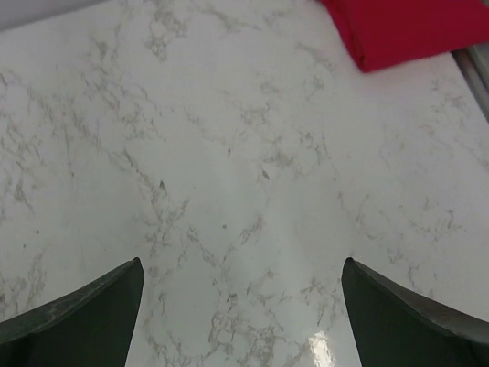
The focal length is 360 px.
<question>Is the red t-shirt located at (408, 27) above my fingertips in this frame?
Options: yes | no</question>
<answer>yes</answer>
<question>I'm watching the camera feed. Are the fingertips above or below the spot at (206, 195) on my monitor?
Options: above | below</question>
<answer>below</answer>
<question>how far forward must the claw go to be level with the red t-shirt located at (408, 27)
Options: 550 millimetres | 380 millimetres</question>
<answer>380 millimetres</answer>
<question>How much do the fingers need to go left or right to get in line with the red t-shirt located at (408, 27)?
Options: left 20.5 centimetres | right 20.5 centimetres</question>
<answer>right 20.5 centimetres</answer>
